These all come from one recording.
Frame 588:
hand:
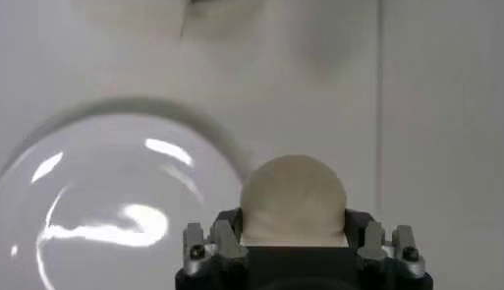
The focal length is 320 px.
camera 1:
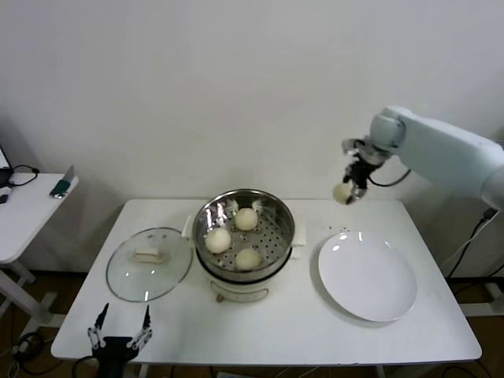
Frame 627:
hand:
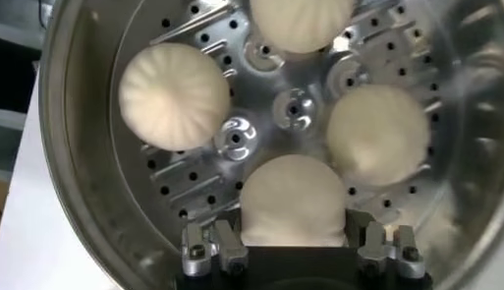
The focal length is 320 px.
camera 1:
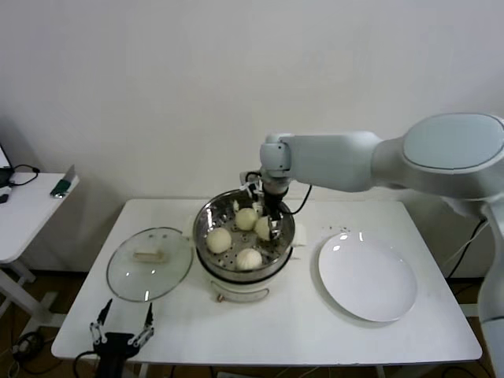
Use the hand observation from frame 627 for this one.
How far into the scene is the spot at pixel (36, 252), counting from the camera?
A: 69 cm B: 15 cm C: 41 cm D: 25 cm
C: 41 cm
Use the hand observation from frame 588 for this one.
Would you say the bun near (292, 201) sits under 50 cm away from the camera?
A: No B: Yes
B: Yes
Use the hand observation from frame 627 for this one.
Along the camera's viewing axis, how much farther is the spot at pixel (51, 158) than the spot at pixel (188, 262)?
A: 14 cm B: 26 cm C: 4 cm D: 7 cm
C: 4 cm
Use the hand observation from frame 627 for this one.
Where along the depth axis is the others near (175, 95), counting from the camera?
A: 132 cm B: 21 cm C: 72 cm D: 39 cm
B: 21 cm
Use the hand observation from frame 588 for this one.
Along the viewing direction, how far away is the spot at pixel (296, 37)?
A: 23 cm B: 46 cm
B: 46 cm
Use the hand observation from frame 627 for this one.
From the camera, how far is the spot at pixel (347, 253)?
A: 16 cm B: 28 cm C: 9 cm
A: 16 cm
